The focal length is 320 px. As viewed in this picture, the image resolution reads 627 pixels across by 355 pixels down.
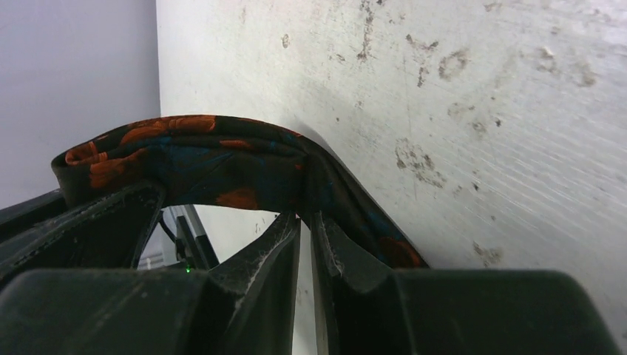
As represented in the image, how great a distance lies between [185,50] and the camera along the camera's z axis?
338 mm

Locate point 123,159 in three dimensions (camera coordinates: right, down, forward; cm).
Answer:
(-7.5, -0.7, 12.7)

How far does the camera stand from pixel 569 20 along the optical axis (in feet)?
0.225

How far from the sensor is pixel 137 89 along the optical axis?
0.519m

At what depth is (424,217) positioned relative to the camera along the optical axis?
0.108 meters

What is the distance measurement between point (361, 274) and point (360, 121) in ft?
0.228

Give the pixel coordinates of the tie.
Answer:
[192,159]

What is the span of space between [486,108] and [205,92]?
261 mm

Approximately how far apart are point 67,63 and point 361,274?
554mm

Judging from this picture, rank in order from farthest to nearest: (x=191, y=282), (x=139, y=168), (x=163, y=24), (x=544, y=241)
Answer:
(x=163, y=24) → (x=139, y=168) → (x=544, y=241) → (x=191, y=282)

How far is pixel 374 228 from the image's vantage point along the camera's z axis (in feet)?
0.408

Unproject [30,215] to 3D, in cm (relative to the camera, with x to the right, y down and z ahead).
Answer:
(-10.4, 1.4, 11.7)

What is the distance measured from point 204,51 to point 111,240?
0.684 ft

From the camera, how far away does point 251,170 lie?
143 mm

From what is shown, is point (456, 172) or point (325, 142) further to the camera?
point (325, 142)

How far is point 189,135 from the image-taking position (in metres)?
0.141

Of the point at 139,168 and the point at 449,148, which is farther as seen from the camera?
the point at 139,168

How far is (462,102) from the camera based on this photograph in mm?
92
